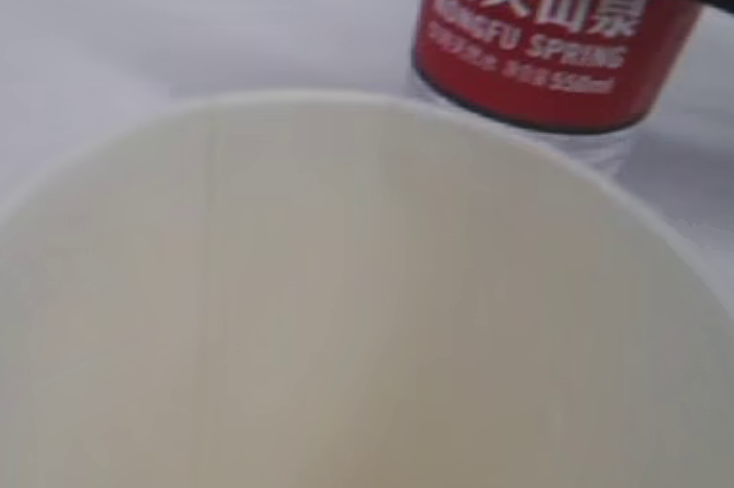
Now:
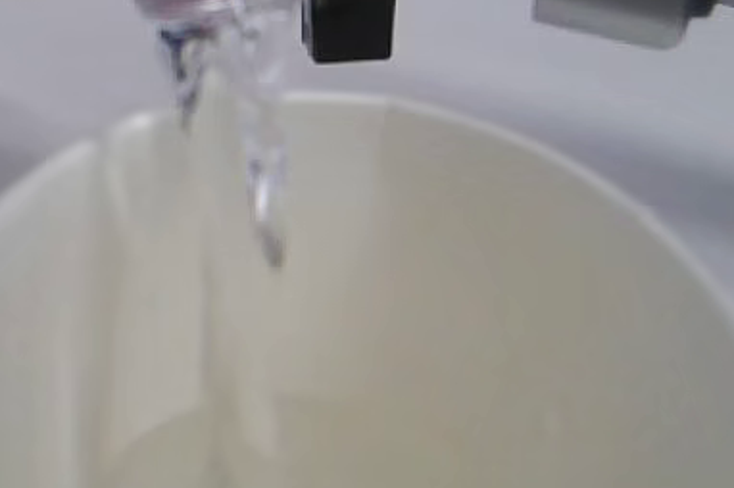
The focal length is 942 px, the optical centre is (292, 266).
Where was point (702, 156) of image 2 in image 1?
out of view
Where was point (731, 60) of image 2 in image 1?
out of view
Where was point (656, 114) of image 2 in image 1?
out of view
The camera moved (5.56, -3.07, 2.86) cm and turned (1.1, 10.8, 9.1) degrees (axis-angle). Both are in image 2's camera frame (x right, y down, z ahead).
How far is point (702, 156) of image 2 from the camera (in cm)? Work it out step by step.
Same point in image 1: out of view, so can't triangulate
Depth: about 36.4 cm
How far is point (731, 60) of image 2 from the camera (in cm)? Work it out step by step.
Same point in image 1: out of view, so can't triangulate
Depth: about 45.9 cm
